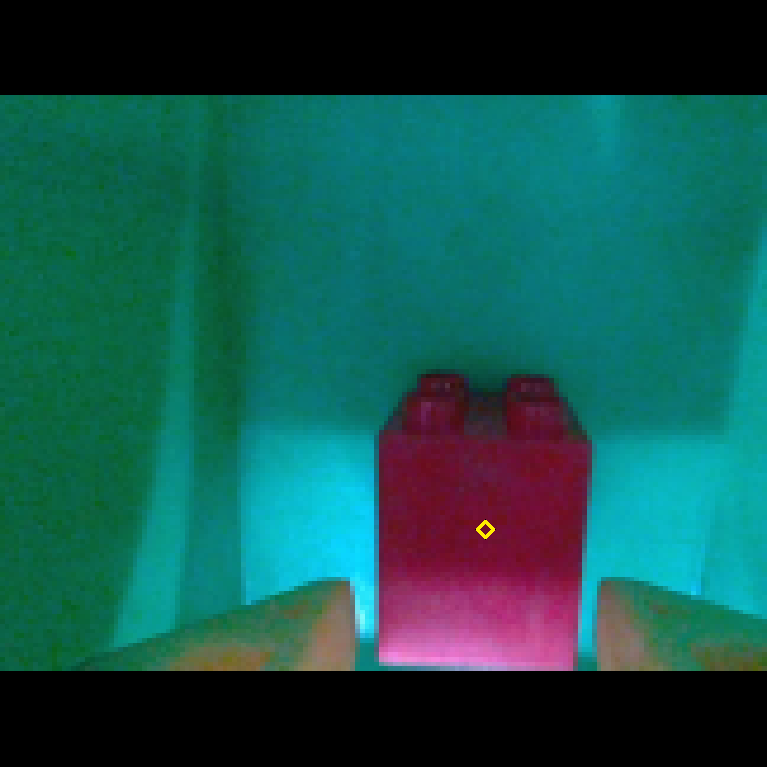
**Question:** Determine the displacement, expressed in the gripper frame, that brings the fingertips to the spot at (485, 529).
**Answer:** Move 2 mm right, 15 mm up and 1 mm forward.

